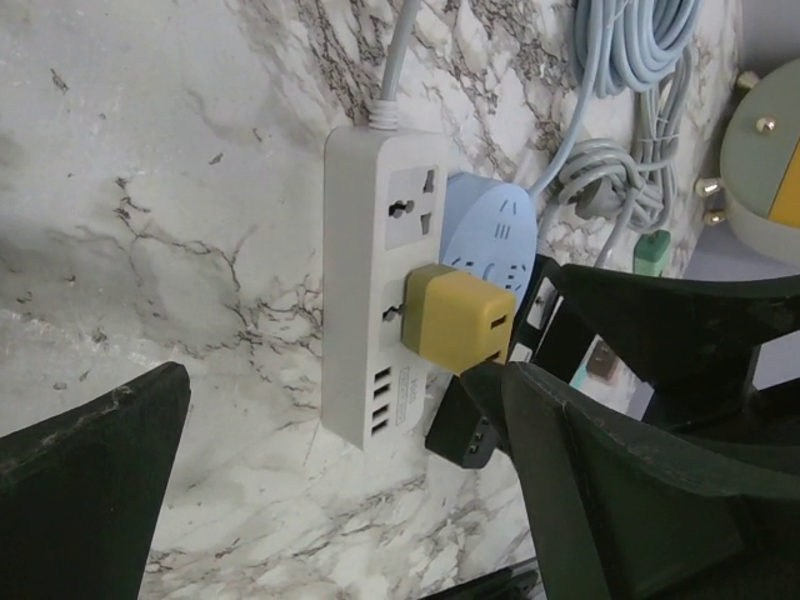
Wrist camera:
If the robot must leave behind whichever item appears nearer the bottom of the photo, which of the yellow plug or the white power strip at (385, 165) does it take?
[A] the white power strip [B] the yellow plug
A

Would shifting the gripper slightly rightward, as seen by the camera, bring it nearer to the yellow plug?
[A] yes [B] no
A

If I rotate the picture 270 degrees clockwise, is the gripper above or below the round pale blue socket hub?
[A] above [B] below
B

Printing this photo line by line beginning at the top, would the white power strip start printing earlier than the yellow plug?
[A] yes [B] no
A

